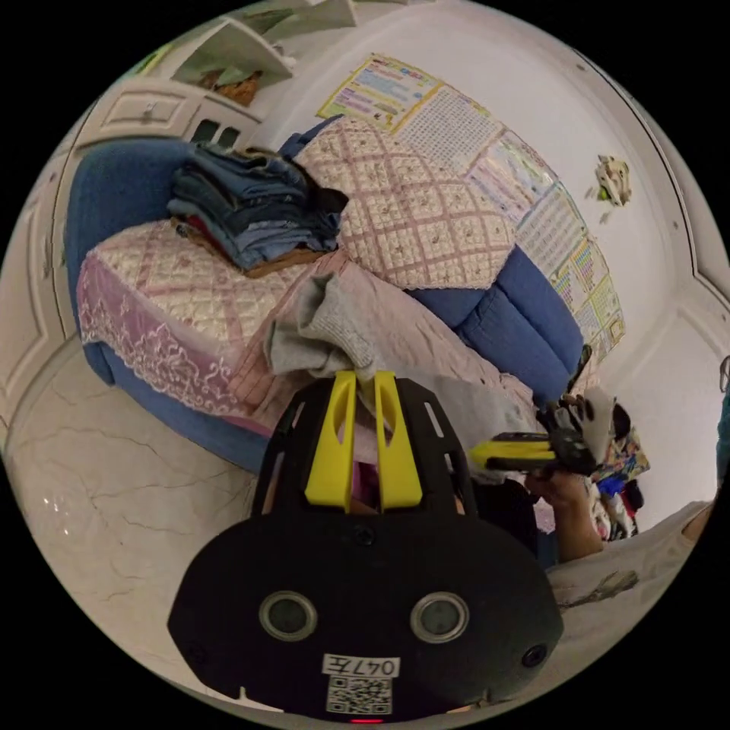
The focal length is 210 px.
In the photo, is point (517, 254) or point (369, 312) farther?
point (517, 254)

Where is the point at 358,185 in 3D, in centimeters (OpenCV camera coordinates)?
(-5.7, -98.3, 87.3)

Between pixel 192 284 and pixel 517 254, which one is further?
pixel 517 254

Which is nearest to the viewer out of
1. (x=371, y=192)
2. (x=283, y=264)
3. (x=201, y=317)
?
(x=201, y=317)

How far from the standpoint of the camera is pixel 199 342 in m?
0.34

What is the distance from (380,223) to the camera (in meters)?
0.96

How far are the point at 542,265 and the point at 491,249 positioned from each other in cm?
103.2

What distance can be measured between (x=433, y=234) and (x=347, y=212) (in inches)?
18.46

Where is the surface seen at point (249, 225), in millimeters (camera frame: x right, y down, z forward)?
(-347, -424, 473)

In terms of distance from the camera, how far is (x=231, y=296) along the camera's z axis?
16.40 inches

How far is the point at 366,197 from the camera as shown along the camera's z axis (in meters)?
0.90

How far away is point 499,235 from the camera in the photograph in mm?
1016

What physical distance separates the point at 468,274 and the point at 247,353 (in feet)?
4.00

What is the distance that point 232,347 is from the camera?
355 millimetres

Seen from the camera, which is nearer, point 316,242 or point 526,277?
point 316,242

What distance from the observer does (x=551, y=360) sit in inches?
54.50

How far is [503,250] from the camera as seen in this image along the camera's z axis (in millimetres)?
1065

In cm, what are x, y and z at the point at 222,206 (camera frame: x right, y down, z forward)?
(-41.8, -47.2, 40.8)

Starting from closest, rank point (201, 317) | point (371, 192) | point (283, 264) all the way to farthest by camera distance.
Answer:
point (201, 317) < point (283, 264) < point (371, 192)

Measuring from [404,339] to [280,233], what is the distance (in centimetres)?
57.4

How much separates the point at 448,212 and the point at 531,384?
1.41 m

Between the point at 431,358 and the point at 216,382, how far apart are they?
66.5cm

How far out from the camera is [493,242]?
40.50 inches
